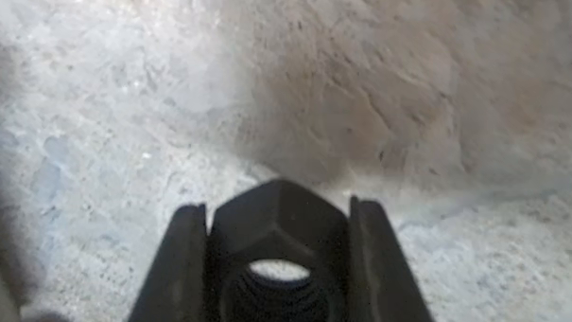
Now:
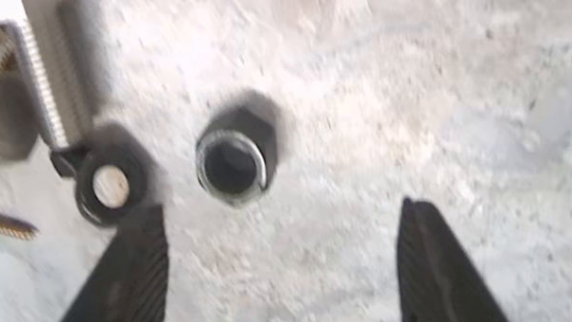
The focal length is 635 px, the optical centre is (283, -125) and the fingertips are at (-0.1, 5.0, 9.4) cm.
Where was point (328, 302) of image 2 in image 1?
out of view
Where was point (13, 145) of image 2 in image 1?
out of view
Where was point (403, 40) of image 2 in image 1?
[516, 212]
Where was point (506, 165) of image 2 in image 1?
out of view
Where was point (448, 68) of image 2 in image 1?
out of view
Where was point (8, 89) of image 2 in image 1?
out of view
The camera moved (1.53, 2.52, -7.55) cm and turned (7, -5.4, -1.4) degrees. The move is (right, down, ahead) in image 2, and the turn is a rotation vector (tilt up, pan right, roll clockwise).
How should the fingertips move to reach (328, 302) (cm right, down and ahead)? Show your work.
In image 1: out of view, so can't triangulate
Depth ≈ 18.6 cm
Right of the camera ≈ 1.4 cm
Down from the camera ≈ 11.6 cm
From the fingertips = (right, down, depth) − fingertips = (1.4, 11.6, 18.6) − (-0.1, 5.0, 9.4) = (1.5, 6.6, 9.2) cm
Would closing now pinch that exact spot? no
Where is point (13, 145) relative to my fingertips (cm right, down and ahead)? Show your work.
In image 1: out of view, so can't triangulate
Depth ≈ 18.7 cm
Right of the camera ≈ -7.9 cm
Down from the camera ≈ 7.4 cm
From the fingertips = (right, down, depth) − fingertips = (-7.9, 7.4, 18.7) − (-0.1, 5.0, 9.4) = (-7.8, 2.4, 9.3) cm
Would closing now pinch that exact spot? no
